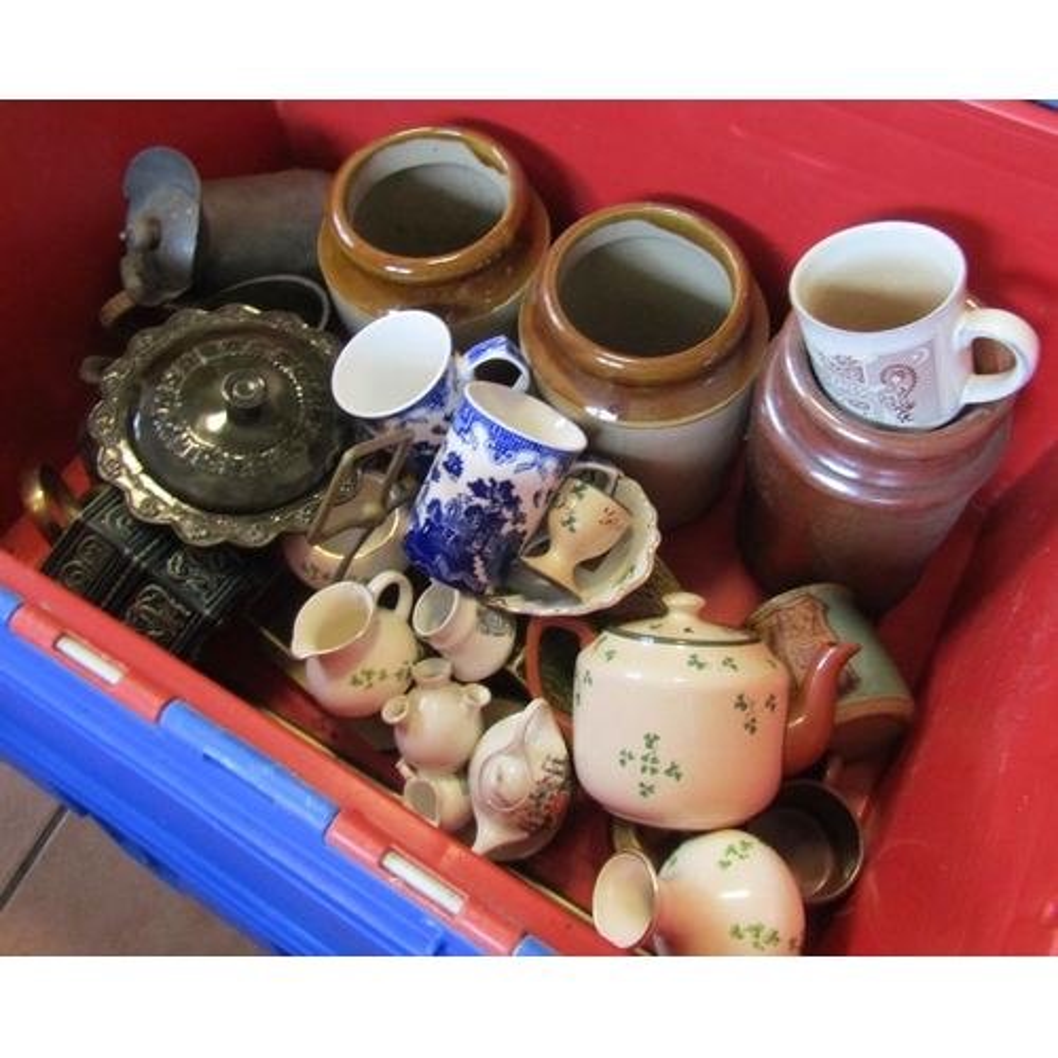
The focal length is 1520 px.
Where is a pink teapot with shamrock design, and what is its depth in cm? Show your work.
Location: (690, 716)
Opposite edges: (534, 690), (830, 724)
Apparent size = sqrt((830 - 534)**2 + (724 - 690)**2) = 298 px
True size ~ 16.6 cm
Distance from the camera = focal length * true size / apparent size = 1520 * 16.6 / 298 = 84.7 cm
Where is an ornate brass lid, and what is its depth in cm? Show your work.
Location: (223, 424)
Opposite edges: (98, 443), (337, 407)
Apparent size = sqrt((337 - 98)**2 + (443 - 407)**2) = 242 px
True size ~ 15.4 cm
Distance from the camera = focal length * true size / apparent size = 1520 * 15.4 / 242 = 96.7 cm
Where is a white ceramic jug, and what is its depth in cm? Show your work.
Location: (356, 644)
Opposite edges: (341, 716), (379, 574)
Apparent size = sqrt((379 - 341)**2 + (716 - 574)**2) = 147 px
True size ~ 9.0 cm
Distance from the camera = focal length * true size / apparent size = 1520 * 9.0 / 147 = 93.1 cm
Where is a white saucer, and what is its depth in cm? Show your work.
Location: (597, 578)
Opposite edges: (511, 612), (657, 525)
Apparent size = sqrt((657 - 511)**2 + (612 - 525)**2) = 170 px
True size ~ 10.5 cm
Distance from the camera = focal length * true size / apparent size = 1520 * 10.5 / 170 = 93.9 cm
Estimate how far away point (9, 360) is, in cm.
103.1
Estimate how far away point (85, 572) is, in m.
0.94
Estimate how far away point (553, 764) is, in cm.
90.5
